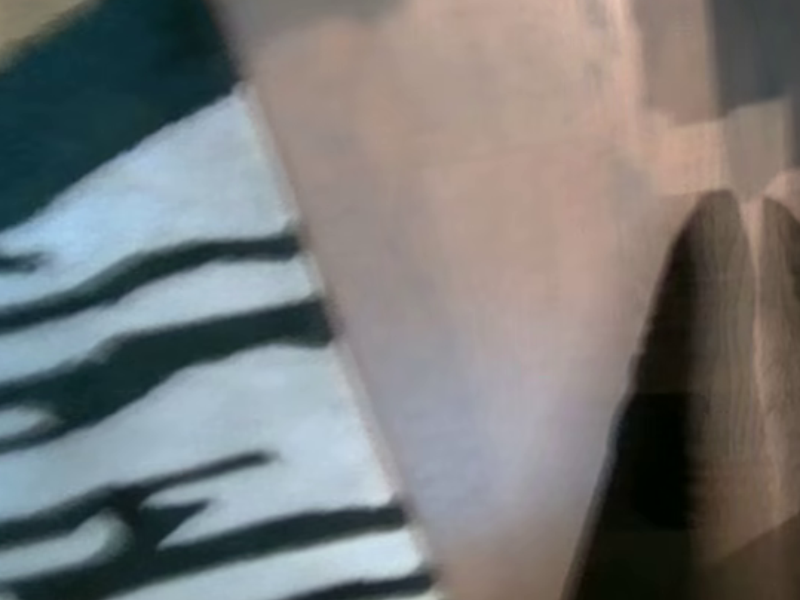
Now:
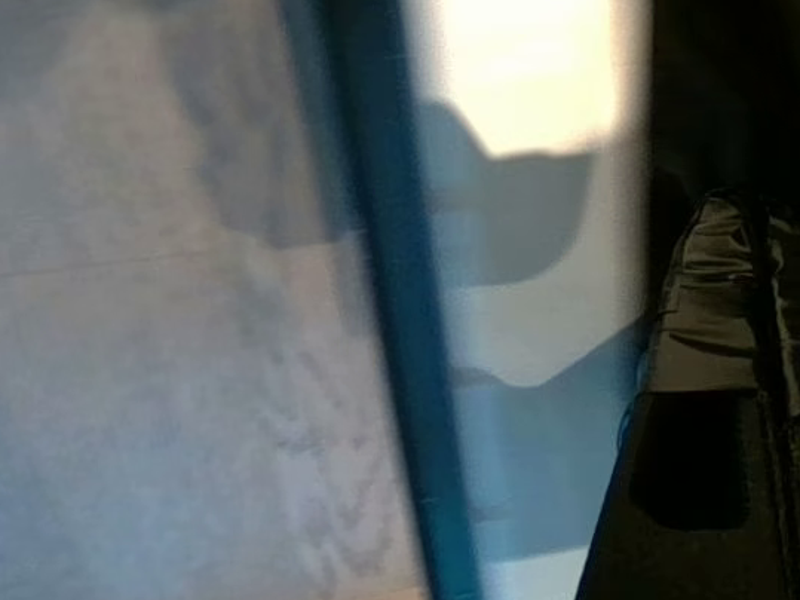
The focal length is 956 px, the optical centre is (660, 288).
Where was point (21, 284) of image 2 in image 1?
[460, 167]
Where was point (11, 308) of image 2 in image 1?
[451, 188]
